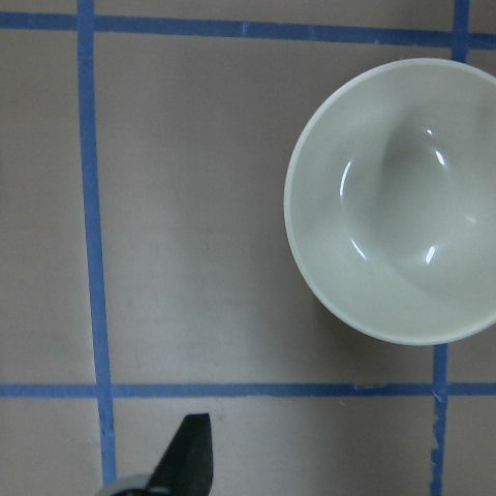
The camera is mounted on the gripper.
Gripper needs to face the bowl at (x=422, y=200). What's the shift across and up/down?
2.3 inches right, 2.8 inches up.
Going 3.1 inches along the direction the fingers point: short of the bowl still?
Yes.
